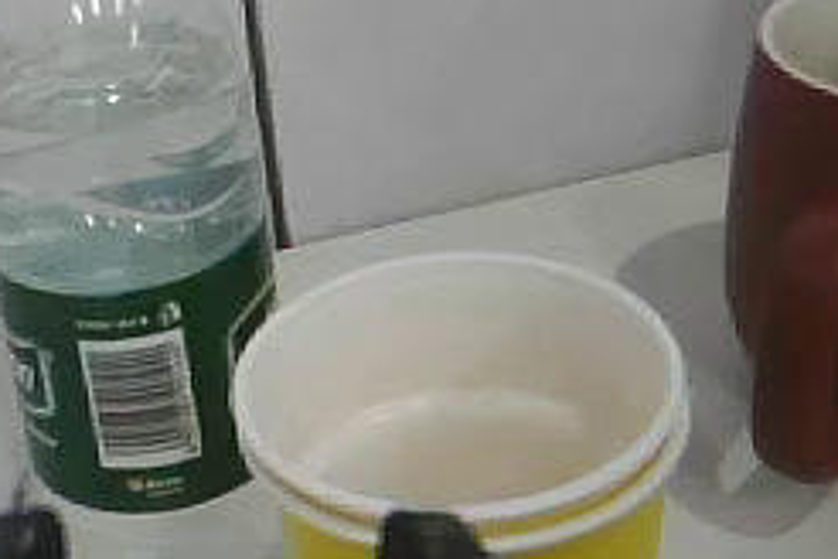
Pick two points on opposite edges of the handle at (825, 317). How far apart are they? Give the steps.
True size ≈ 5.5 cm
Edges: (811, 478), (836, 196)
Apparent size = √((836 − 811)² + (478 − 196)²) = 283 px
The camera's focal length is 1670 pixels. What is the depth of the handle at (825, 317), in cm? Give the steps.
Depth = focal length × true size / apparent size = 1670 × 5.5 / 283 = 32.5 cm
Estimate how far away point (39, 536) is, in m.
0.111
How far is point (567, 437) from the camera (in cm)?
29.1
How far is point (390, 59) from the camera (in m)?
0.465
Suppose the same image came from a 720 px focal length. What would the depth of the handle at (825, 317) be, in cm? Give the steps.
Depth = focal length × true size / apparent size = 720 × 5.5 / 283 = 14.0 cm
